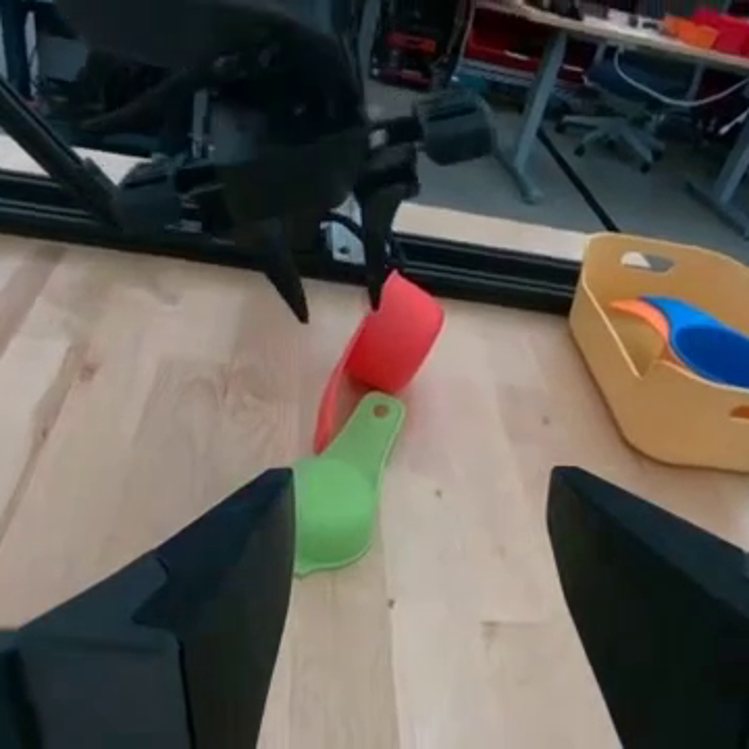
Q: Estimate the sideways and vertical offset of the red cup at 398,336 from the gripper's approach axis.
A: 16 mm right / 66 mm down
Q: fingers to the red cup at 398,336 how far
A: 314 mm
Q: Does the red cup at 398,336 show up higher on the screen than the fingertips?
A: yes
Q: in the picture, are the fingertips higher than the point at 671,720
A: yes
